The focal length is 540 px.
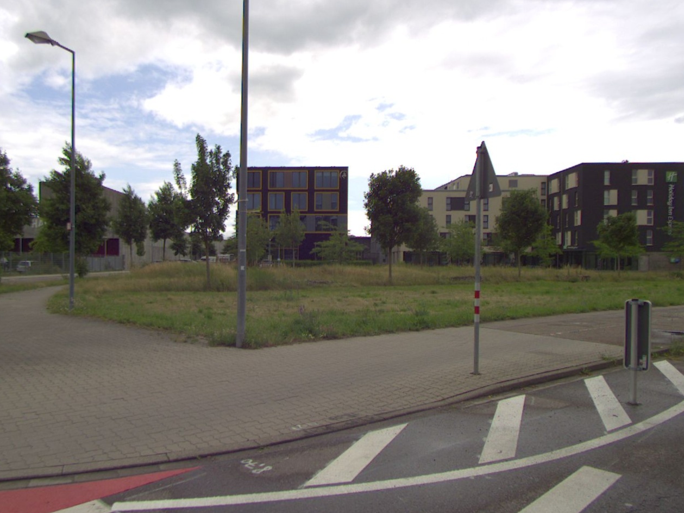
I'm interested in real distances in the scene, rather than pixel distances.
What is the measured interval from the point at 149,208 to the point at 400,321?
50063 millimetres

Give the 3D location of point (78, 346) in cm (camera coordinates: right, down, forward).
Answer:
(-439, 145, 849)

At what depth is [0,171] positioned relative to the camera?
25.3 m

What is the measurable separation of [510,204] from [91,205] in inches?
1148

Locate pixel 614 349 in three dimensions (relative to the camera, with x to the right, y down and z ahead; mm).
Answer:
(4277, 1423, 9188)

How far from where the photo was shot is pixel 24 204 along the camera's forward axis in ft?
84.0

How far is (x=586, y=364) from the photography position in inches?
320

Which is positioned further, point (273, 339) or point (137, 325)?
point (137, 325)

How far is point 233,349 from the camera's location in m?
8.52

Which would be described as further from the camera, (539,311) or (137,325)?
(539,311)

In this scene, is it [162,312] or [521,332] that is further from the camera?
[162,312]

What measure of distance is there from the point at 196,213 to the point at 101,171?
17858 mm

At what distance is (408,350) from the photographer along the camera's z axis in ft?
29.1

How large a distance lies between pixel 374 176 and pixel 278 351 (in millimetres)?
25543

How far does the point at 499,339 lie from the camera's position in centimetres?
1044

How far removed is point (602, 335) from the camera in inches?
444

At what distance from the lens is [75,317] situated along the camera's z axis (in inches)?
505

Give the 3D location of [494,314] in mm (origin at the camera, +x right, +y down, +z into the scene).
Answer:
(3696, 1391, 13890)

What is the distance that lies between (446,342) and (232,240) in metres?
56.8

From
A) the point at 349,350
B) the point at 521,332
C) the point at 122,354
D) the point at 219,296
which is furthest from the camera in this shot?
the point at 219,296

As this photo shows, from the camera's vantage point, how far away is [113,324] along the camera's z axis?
11.6 meters

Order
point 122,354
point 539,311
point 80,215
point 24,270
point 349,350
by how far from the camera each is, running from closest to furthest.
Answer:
1. point 122,354
2. point 349,350
3. point 539,311
4. point 80,215
5. point 24,270

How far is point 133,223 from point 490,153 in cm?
4396
